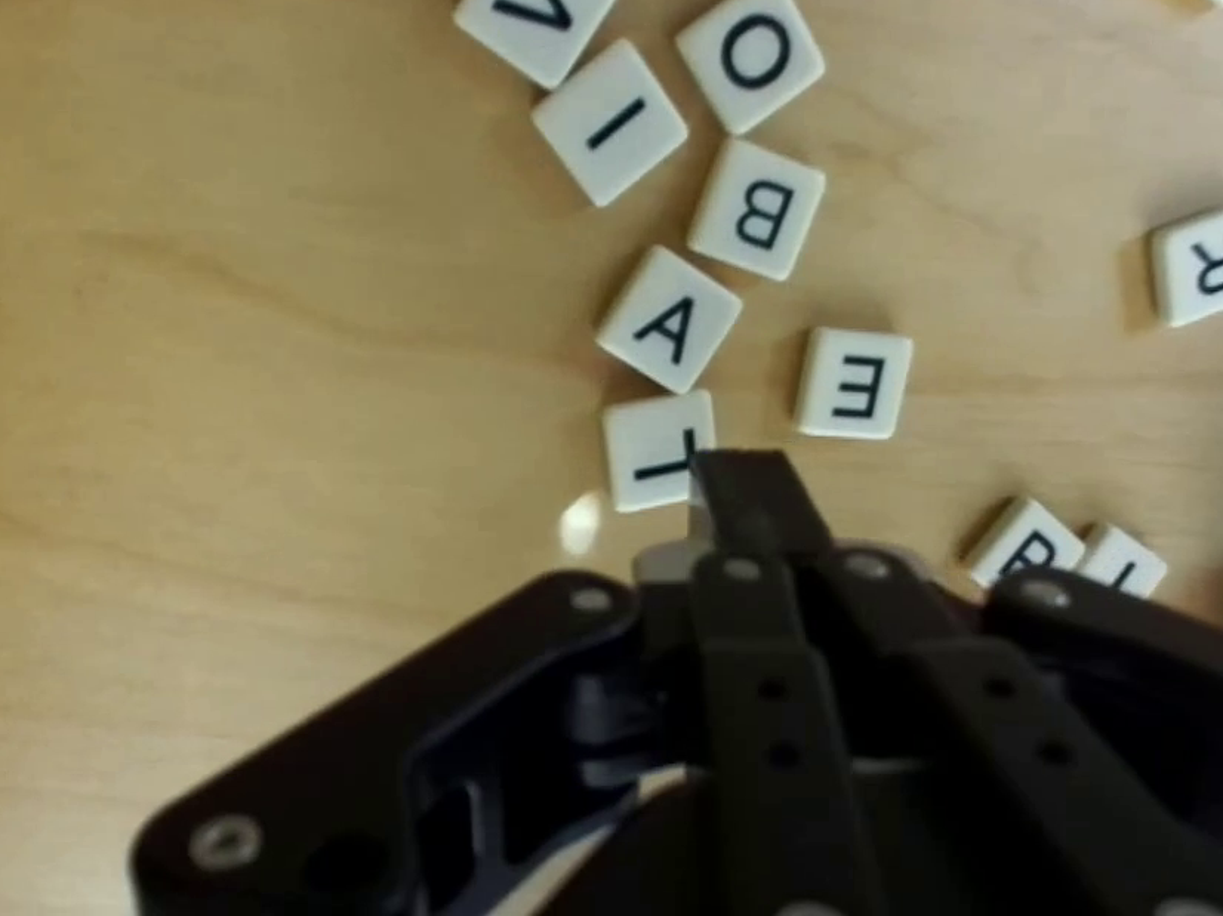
I'm curious how wide the small white tile @ (752,52) is. Tell me briefly. Something like 1.9 cm.
